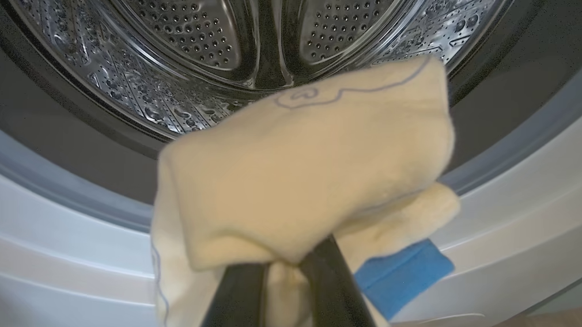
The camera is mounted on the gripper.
direct distance pixel <30, 282>–pixel <510, 202> (cm) ... 33
direct distance pixel <1, 92>–the white washing machine at <36, 261> (cm) ... 12
direct distance pixel <502, 252>–pixel <540, 175> (cm) ... 7
direct distance pixel <72, 270>–pixel <89, 231> (cm) ... 5
farther object (pixel <502, 252> | pixel <89, 231>) ... pixel <502, 252>
